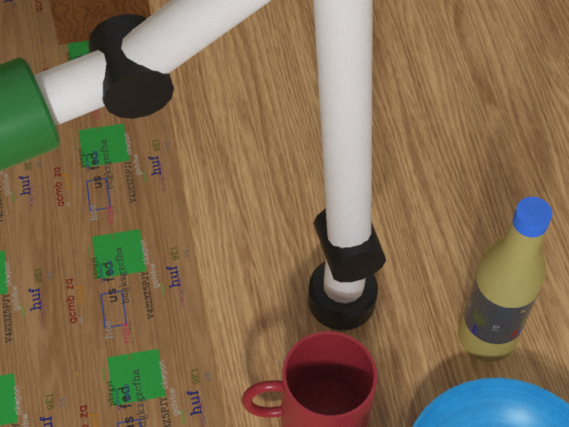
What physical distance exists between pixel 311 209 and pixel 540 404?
319mm

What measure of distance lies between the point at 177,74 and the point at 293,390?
42.0 centimetres

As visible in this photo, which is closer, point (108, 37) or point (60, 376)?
point (108, 37)

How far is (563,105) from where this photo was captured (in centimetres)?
129.6

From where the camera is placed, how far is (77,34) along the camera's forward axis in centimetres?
245.0

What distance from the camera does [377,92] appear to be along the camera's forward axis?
51.24 inches

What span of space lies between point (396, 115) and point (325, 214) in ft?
0.92

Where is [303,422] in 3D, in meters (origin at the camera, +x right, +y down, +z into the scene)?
(0.017, 0.186, 1.002)

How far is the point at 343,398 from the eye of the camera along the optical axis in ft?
3.58

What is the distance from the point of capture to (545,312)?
3.777 feet

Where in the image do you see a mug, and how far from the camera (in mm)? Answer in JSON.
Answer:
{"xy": [321, 383], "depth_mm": 1100}

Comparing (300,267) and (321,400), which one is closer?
(321,400)

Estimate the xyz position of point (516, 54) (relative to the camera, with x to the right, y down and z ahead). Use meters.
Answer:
(0.275, -0.188, 1.336)

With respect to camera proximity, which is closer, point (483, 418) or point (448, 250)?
point (483, 418)

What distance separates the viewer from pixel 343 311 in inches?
43.63

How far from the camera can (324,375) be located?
109.6 cm

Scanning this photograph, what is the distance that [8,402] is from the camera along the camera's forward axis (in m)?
2.02

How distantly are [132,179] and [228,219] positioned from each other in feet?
3.64
